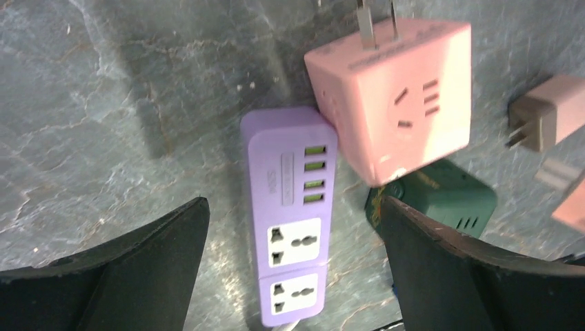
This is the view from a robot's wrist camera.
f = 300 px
the plug located at x=547, y=112 side relative to gripper (left/right):
right
the purple power strip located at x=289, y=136 from gripper fingertips:
3 cm
